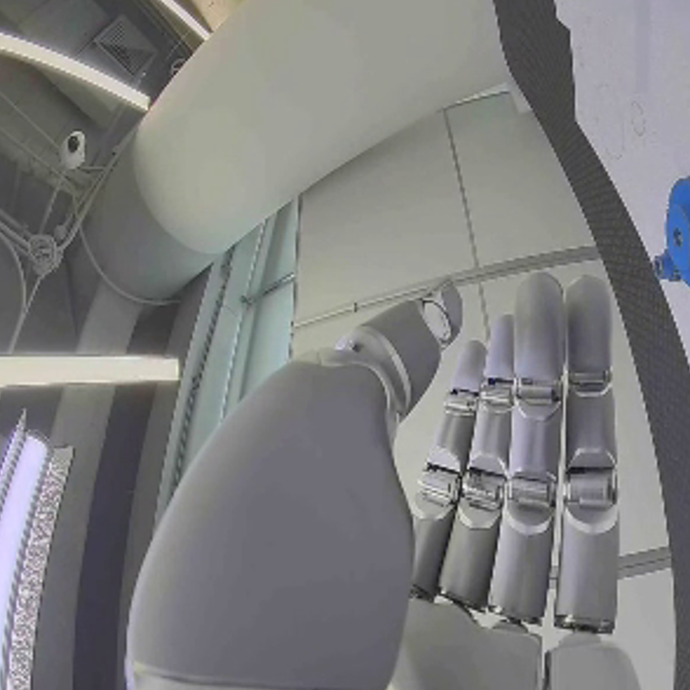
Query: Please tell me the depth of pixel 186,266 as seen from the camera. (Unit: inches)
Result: approx. 68in
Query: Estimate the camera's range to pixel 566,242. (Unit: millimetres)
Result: approx. 1013mm
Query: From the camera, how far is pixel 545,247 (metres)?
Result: approx. 1.05m
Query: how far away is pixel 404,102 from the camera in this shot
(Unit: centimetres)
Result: approx. 119cm
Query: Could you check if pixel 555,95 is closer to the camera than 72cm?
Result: yes
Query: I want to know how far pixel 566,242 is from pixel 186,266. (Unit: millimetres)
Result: approx. 1886mm
